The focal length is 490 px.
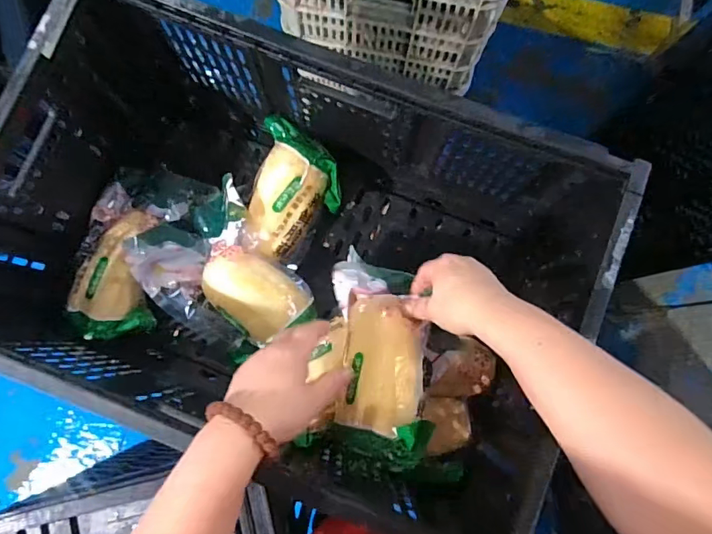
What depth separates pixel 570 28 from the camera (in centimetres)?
150.8

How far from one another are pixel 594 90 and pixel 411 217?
0.992 metres

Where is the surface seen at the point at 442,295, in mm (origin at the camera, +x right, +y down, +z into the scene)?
(79, 26, 451)

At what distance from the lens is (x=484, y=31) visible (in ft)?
2.894

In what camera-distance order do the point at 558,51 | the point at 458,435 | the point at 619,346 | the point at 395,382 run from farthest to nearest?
1. the point at 619,346
2. the point at 558,51
3. the point at 458,435
4. the point at 395,382

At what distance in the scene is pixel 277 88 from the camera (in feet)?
1.857

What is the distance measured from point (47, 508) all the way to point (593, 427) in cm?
72.9

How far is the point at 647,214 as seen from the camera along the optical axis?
4.614ft

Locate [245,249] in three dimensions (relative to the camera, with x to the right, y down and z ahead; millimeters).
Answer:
(-137, -21, 597)

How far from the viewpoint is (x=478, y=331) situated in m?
0.414

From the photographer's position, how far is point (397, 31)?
916 mm

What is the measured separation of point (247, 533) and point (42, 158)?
1.801ft

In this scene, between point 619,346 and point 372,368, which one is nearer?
point 372,368

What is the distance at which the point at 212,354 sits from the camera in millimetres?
664

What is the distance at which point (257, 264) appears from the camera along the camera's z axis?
583 mm

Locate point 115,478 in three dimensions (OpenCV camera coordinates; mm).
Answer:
(-364, 320, 720)

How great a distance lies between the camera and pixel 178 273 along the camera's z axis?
0.604 meters

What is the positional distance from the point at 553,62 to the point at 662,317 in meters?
0.784

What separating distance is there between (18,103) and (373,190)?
1.384 ft

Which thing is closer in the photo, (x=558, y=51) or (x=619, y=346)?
(x=558, y=51)

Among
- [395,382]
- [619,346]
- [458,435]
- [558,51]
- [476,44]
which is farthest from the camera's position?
[619,346]

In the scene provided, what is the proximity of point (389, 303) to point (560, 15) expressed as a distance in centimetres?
138.7
